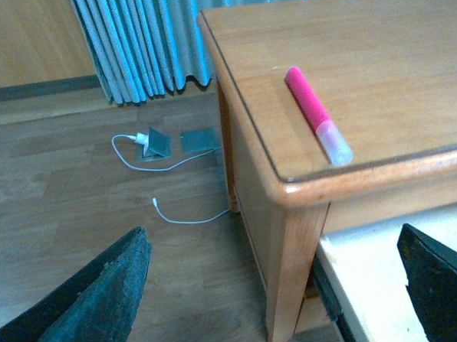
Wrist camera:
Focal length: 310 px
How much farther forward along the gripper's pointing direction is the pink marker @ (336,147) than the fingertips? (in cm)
12.5
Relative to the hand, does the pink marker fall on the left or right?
right
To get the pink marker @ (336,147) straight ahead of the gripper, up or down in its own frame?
down
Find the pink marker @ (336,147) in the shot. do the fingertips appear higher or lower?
lower
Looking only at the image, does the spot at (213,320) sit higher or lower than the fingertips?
lower
